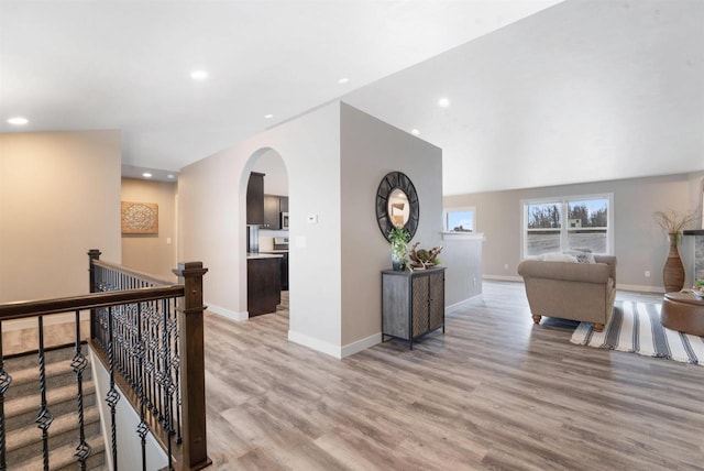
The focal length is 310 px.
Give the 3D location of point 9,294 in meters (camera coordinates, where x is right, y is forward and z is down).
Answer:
(-3.77, 3.46, 0.65)

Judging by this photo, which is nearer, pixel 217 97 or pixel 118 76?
pixel 118 76

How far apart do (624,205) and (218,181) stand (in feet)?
27.2

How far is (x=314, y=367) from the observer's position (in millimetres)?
2936

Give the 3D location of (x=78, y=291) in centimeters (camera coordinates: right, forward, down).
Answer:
(-326, 376, 66)

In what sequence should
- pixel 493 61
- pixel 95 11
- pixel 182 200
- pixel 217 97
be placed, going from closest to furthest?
pixel 95 11
pixel 217 97
pixel 493 61
pixel 182 200

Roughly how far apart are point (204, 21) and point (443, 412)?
115 inches

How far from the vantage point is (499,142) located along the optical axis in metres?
5.89

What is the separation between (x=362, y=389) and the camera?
8.25 ft

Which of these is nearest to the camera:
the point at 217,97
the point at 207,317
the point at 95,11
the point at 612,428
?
the point at 95,11

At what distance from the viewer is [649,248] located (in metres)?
6.62

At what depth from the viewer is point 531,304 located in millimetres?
4352

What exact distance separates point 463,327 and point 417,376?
1723 millimetres

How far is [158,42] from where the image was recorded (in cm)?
201

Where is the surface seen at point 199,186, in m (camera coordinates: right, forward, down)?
(-2.56, 5.29, -0.82)

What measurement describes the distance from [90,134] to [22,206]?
1.07 m

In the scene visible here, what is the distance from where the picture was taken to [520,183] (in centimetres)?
770

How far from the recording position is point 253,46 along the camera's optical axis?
2.18 metres

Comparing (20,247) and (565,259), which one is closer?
(20,247)

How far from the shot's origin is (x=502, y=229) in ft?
28.0

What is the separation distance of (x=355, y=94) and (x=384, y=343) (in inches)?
132

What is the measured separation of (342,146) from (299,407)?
91.9 inches

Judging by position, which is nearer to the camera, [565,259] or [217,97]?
[217,97]
